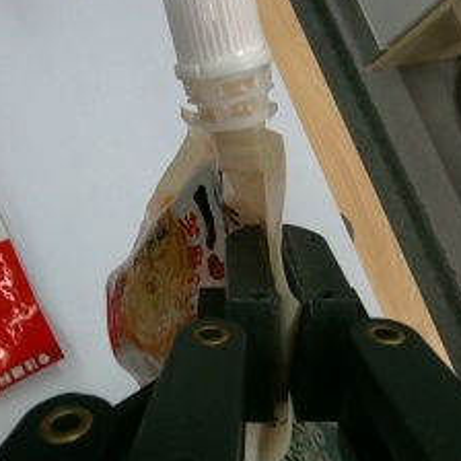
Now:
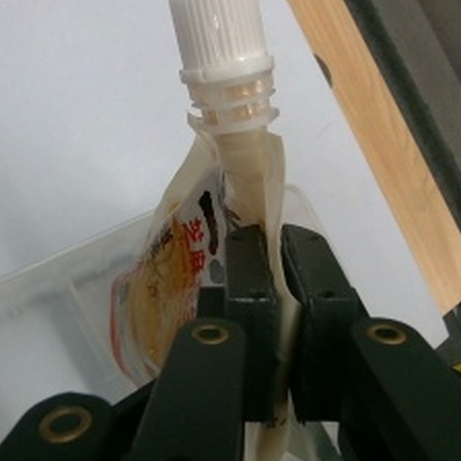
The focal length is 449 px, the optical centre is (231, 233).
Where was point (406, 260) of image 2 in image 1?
hidden
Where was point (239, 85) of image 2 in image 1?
moved
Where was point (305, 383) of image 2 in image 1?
on the gripper
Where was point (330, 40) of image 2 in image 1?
[354, 200]
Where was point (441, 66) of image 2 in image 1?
[436, 170]
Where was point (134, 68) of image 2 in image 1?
hidden
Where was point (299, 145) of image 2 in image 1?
hidden
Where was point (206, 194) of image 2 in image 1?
on the gripper
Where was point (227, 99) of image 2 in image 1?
moved
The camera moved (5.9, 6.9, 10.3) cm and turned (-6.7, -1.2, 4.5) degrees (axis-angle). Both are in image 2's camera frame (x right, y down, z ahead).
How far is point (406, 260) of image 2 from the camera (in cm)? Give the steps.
In image 1: hidden, so can't triangulate
Depth ≈ 37.3 cm
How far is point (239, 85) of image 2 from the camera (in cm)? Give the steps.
In image 1: it moved, so can't triangulate
Depth ≈ 8.7 cm
